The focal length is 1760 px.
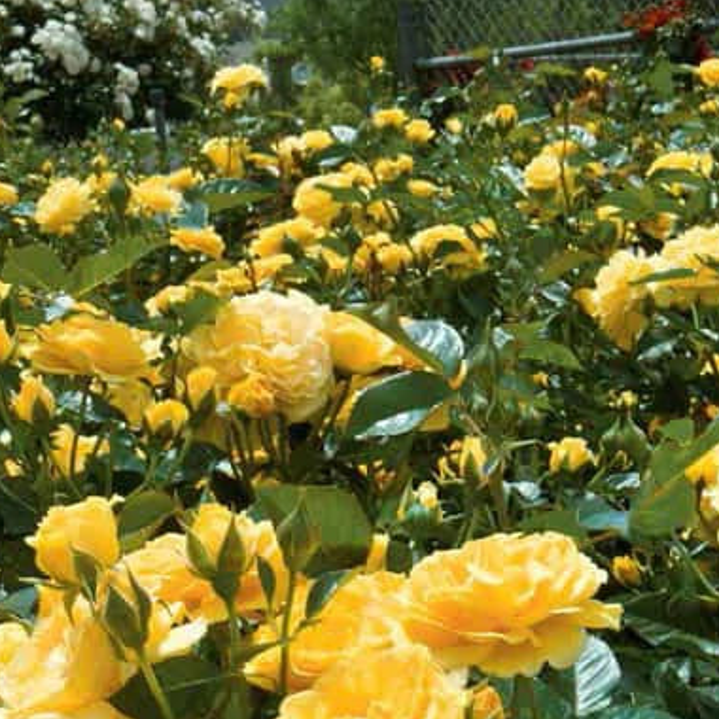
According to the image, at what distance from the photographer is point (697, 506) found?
1.00 m

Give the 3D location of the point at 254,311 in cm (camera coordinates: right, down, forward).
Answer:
(-6, -3, 108)

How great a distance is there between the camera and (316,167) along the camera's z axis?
323 cm

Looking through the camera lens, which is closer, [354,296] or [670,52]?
[354,296]

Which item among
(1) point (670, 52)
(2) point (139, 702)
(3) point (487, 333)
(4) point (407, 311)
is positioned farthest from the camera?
(1) point (670, 52)

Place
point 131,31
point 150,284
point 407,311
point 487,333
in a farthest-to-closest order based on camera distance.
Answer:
1. point 131,31
2. point 150,284
3. point 407,311
4. point 487,333

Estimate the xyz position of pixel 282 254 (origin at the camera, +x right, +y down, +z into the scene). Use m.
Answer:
(-0.08, -0.11, 1.89)

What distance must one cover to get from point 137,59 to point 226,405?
9.71m

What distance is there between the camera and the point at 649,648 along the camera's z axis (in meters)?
1.26

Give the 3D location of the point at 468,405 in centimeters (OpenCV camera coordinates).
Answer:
(7, 3, 111)

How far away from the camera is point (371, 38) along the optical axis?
25.4 meters

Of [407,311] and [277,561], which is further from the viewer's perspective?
[407,311]

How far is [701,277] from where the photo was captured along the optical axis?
162 centimetres

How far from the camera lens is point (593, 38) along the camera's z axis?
9144mm

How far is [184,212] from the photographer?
2008 millimetres

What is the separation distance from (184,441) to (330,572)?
389 mm

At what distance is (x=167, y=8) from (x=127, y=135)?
7.53 metres

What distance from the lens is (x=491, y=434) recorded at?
113cm

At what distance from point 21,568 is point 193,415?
0.73ft

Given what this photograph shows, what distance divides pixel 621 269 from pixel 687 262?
2.3 inches

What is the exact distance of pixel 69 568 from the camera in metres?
0.72

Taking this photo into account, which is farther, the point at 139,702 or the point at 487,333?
the point at 487,333

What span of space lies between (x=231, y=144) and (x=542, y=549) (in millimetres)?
2590
